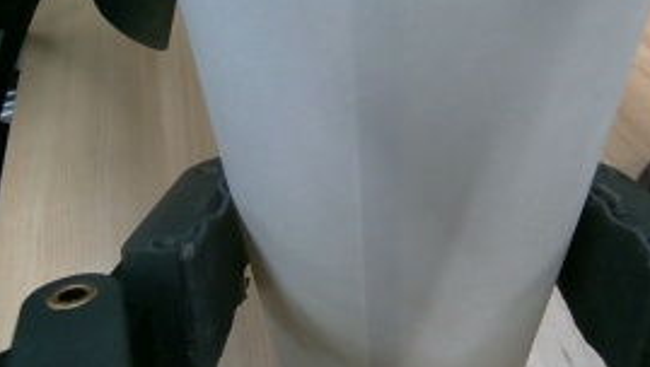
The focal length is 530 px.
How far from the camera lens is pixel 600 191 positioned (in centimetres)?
8.2

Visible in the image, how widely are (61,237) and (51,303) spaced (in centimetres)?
18.3

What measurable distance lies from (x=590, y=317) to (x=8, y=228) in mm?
242

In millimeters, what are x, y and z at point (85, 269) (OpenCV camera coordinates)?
(-97, 35, 221)

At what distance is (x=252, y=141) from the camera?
0.07 meters

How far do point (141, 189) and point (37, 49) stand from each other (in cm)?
14.3

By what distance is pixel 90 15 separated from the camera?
0.33 meters

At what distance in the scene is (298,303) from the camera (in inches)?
3.22

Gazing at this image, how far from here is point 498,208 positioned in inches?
2.47

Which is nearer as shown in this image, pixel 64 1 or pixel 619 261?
pixel 619 261

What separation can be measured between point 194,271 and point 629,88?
9.08 inches

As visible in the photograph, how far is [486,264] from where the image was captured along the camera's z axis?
6.9cm

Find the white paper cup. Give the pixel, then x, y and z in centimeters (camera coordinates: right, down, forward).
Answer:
[411,117], at (0.9, -0.7, 5.4)

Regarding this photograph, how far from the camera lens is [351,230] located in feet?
0.22

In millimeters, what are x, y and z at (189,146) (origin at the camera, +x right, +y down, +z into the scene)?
(-64, -18, 251)

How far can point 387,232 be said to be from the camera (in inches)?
2.55

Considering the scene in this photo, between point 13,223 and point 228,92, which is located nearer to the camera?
point 228,92

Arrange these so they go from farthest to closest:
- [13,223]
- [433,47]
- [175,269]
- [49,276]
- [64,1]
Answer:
[64,1], [13,223], [49,276], [175,269], [433,47]
